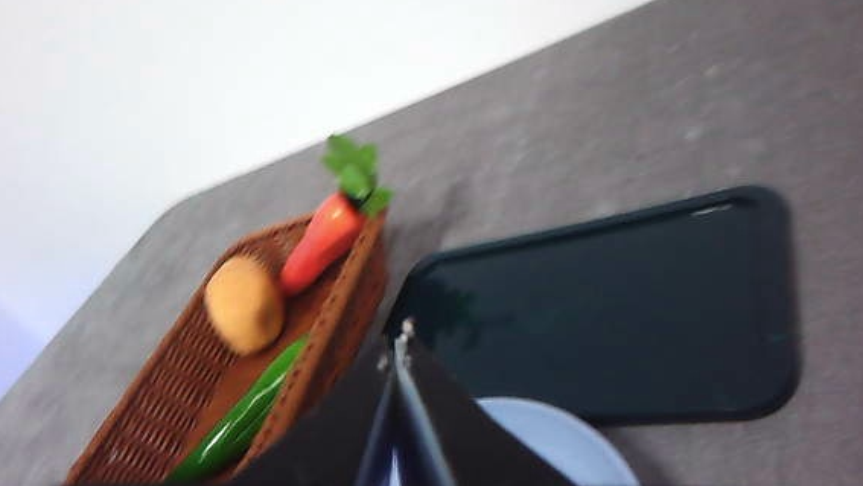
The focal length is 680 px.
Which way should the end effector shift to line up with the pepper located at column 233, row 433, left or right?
left

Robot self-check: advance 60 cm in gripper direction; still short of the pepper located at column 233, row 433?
No.

